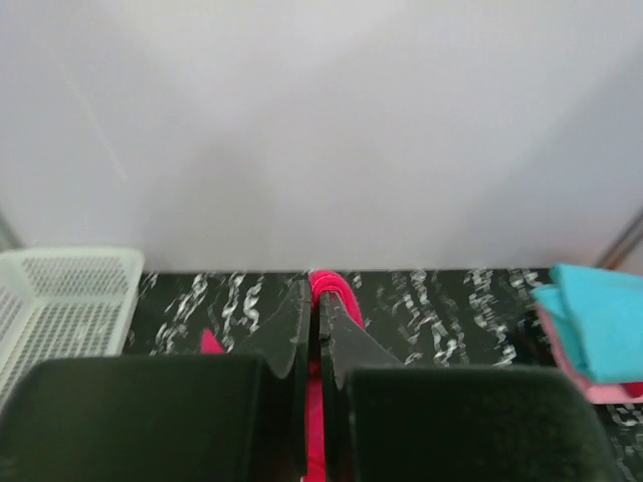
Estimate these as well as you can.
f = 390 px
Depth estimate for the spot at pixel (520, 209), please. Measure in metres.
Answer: Somewhere near 0.742 metres.
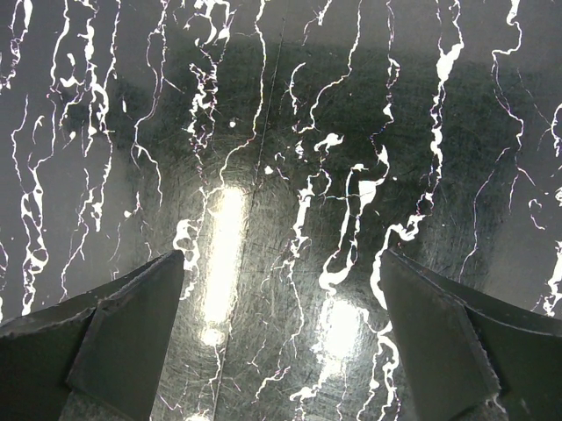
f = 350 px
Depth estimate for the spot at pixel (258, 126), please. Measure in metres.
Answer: Somewhere near 0.279 metres.
